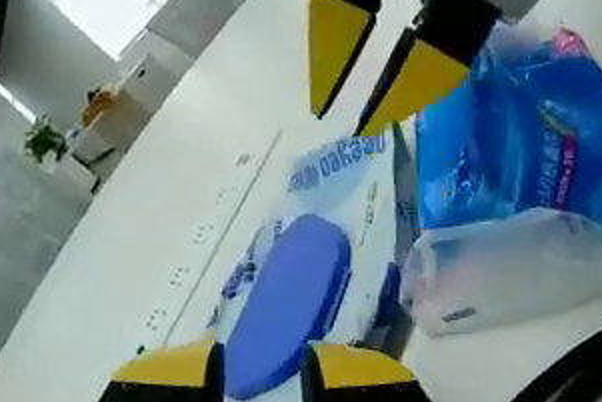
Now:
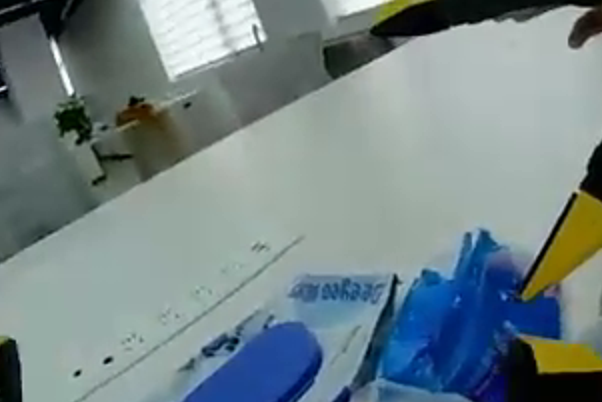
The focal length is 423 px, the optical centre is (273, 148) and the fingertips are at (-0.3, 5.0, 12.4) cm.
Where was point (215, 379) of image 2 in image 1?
[244, 319]
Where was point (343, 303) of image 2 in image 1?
[347, 169]
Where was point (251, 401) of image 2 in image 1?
[290, 331]
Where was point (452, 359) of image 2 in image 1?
[506, 167]
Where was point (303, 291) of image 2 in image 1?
[301, 179]
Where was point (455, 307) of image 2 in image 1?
[477, 108]
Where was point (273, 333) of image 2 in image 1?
[286, 238]
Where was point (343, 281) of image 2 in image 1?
[338, 145]
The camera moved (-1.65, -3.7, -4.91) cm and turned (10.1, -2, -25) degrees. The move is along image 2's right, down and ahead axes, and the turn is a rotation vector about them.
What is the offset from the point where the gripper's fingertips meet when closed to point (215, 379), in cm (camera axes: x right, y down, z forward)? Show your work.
Match in image 1: (244, 319)
Lens distortion: significant, but it mostly cancels in the depth
With the camera's turn undone = (244, 319) rotated by (-10.1, 2, 25) degrees = (164, 381)
Disparity in x = 164 - 215 = -51 px
Pixels from centre = 164 - 273 = -109 px
Depth = (focal length · move right - pixels from centre · move ahead) / disparity = (423 · (-1.65) - (-109) · (-4.91)) / (-51) = (-697.95 - 535.19) / (-51) = -1233.14 / (-51) = 24.2 cm
Right of the camera ≈ -3.7 cm
Down from the camera ≈ 14.8 cm
From the fingertips = (right, down, depth) - fingertips = (-3.7, 14.8, 24.2) - (-0.3, 5.0, 12.4) = (-3.4, 9.8, 11.8) cm
Between the fingers? no
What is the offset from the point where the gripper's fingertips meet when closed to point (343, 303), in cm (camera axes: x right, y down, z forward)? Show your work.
Match in image 1: (347, 169)
Lens distortion: too large to triangulate
Depth ≈ 28.0 cm
Right of the camera ≈ 4.9 cm
Down from the camera ≈ 10.8 cm
From the fingertips = (right, down, depth) - fingertips = (4.9, 10.8, 28.0) - (-0.3, 5.0, 12.4) = (5.2, 5.8, 15.6) cm
Between the fingers? no
